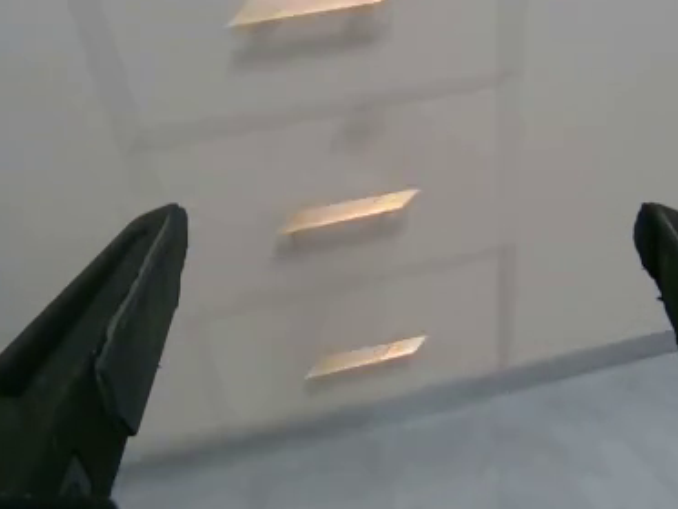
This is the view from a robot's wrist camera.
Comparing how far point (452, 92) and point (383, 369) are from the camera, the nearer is point (452, 92).
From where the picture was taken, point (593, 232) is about 78.3 cm away.
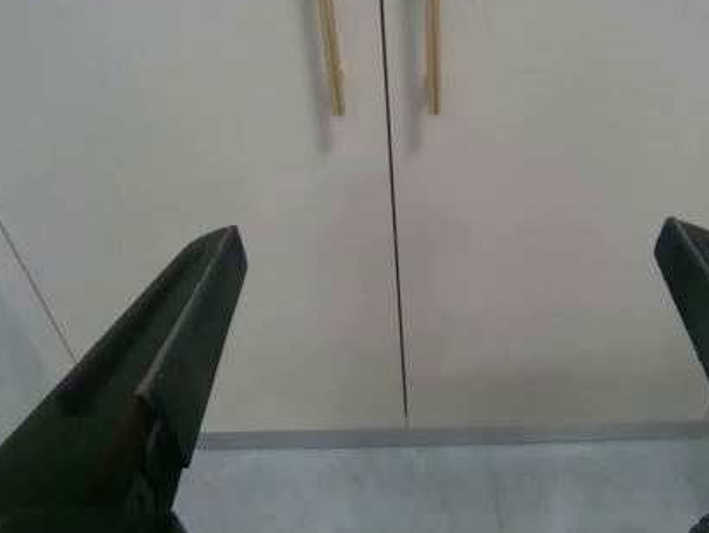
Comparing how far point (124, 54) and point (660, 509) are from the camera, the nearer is point (124, 54).
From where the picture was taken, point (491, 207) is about 53.4 cm away.
